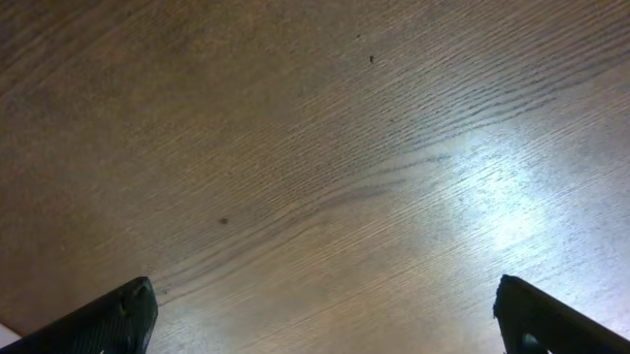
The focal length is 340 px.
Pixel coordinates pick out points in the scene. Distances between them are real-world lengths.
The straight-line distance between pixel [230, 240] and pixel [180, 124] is 8.9 cm.
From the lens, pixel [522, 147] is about 23.1 cm away.
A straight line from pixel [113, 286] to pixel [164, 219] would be 7.3 cm long.
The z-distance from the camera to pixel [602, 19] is 20.1 cm.
